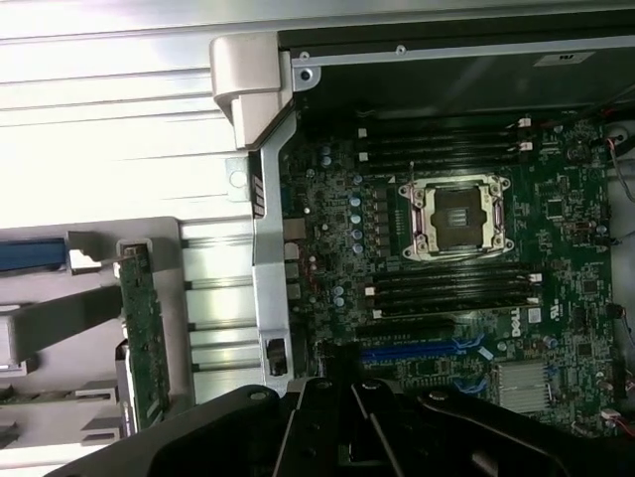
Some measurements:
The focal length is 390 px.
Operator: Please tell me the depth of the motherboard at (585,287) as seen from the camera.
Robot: 354 millimetres
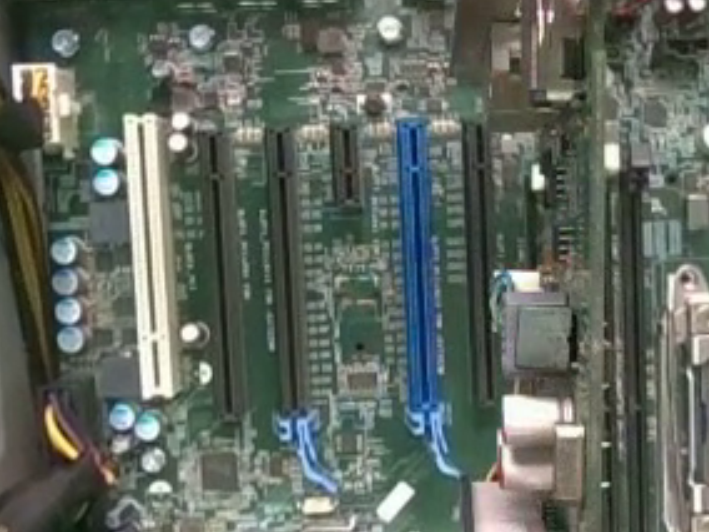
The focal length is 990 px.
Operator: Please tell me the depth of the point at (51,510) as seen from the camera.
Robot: 254 millimetres
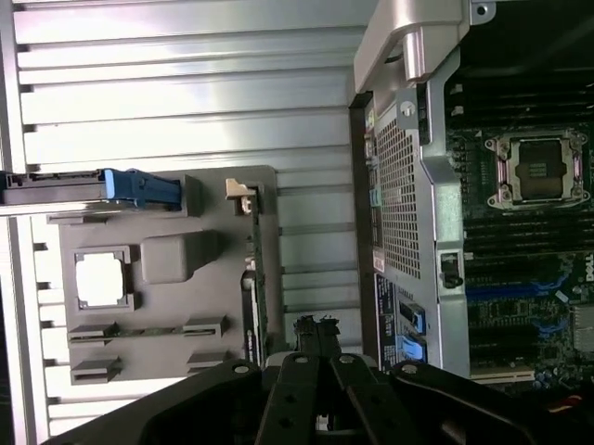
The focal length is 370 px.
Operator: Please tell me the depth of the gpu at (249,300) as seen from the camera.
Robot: 288 millimetres
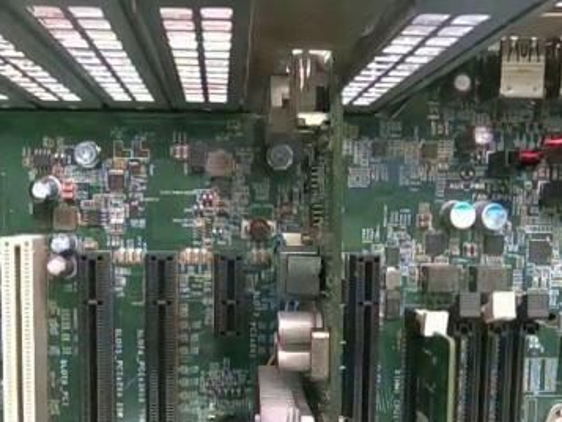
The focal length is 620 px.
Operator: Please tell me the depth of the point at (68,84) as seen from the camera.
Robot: 151 millimetres
